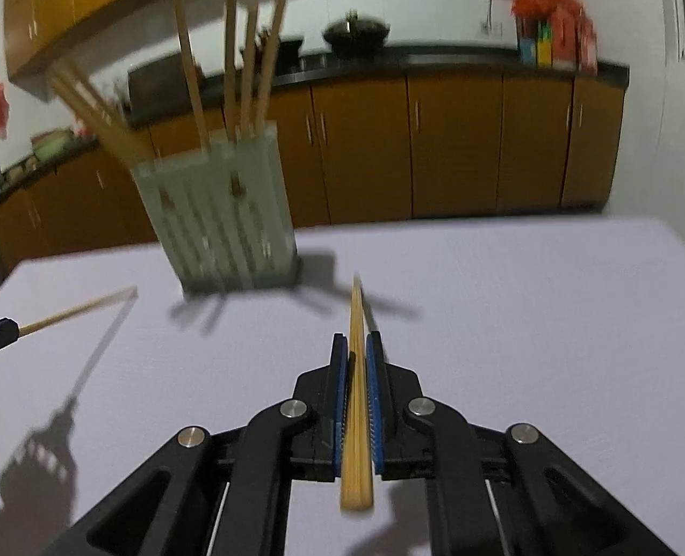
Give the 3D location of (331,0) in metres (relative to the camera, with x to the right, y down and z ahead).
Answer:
(-0.078, -1.471, 1.306)

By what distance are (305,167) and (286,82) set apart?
0.38 metres

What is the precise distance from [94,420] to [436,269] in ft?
1.18

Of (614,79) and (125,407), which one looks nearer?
(125,407)

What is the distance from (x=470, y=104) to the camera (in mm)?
1166

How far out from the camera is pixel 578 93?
105.2 cm

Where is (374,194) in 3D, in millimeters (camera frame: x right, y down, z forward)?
(140, -371, 1439)

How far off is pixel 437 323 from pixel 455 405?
0.08 metres

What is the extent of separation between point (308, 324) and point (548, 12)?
193.3 cm

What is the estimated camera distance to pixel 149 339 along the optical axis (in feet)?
0.94

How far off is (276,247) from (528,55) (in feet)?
6.06

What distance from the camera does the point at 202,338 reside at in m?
0.28

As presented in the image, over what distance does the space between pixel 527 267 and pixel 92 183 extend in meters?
1.93

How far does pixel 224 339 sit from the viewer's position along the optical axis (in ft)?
0.92

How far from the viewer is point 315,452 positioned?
0.07 meters

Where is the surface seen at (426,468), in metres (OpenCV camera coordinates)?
(0.019, 0.045, 0.067)

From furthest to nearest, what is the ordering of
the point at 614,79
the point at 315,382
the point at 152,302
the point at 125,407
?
the point at 614,79
the point at 152,302
the point at 125,407
the point at 315,382

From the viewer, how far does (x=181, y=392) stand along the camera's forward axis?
0.24 m

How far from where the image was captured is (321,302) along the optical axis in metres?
0.30

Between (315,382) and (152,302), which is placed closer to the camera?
(315,382)

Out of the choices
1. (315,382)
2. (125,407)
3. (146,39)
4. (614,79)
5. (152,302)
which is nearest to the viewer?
(315,382)

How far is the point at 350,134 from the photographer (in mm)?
1270

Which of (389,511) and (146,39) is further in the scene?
(146,39)
